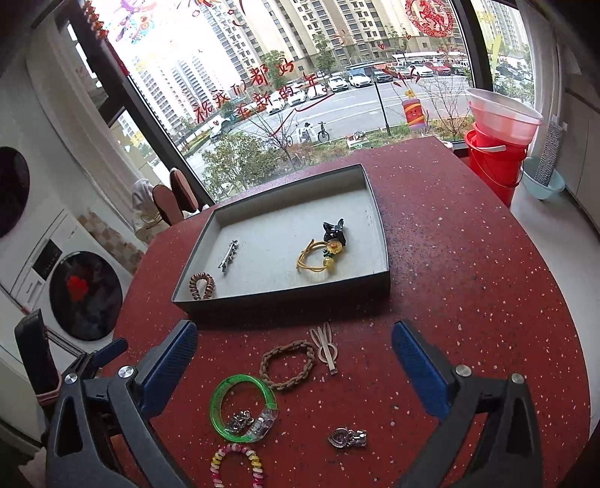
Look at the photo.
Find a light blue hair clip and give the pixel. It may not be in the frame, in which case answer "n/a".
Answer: n/a
Which of these two is further from the camera: the surface at <180, 353>, the surface at <397, 214>?
Answer: surface at <397, 214>
